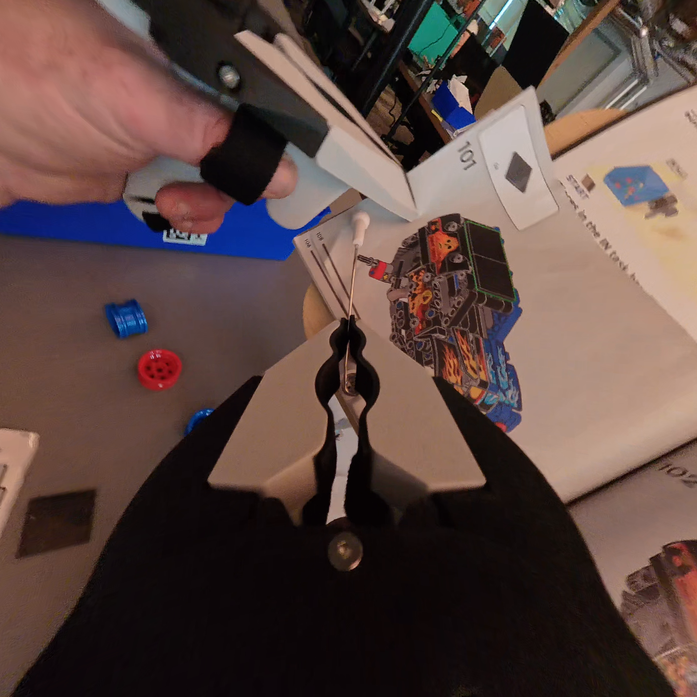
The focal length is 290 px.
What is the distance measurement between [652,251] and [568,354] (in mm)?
81

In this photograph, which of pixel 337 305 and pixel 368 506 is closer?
pixel 337 305

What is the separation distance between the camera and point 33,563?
17.7 cm

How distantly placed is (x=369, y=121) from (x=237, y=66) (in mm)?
3720

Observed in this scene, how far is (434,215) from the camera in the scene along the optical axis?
16.0 cm

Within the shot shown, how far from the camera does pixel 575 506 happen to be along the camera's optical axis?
12.1 cm

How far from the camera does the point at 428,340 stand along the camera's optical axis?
14.7cm

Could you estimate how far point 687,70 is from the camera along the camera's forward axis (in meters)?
4.905

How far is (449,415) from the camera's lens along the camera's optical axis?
0.081 m

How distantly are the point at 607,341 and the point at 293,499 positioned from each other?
0.151 m

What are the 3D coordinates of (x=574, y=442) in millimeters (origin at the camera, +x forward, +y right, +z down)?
(124, 96, 40)

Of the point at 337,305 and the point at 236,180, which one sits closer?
the point at 236,180

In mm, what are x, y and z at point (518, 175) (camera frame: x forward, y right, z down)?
(151, 88, -89)

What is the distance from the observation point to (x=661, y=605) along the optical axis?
0.097m

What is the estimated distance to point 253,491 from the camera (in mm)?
62

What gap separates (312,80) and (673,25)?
28.699 feet

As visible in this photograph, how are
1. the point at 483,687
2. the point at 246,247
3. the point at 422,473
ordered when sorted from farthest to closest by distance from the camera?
the point at 246,247, the point at 422,473, the point at 483,687
